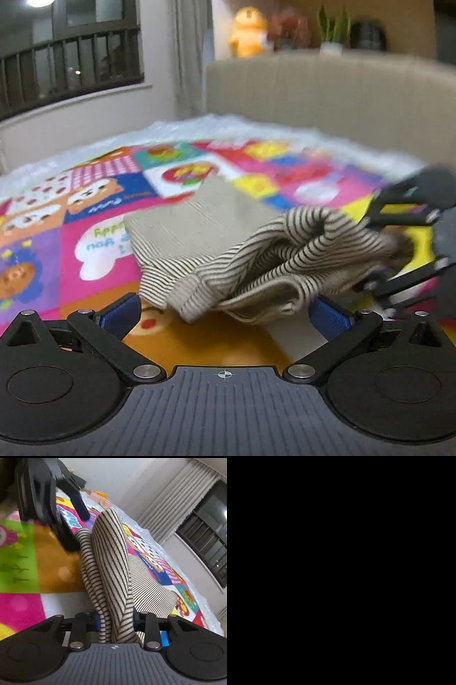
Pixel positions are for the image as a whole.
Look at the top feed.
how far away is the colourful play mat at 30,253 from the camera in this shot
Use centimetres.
33.2
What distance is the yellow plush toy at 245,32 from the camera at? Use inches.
44.7
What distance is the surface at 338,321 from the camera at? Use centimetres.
9.9
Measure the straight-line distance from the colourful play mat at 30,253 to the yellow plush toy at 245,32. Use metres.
1.429
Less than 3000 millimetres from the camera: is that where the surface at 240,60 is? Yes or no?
yes
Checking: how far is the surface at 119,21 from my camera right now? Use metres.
1.503
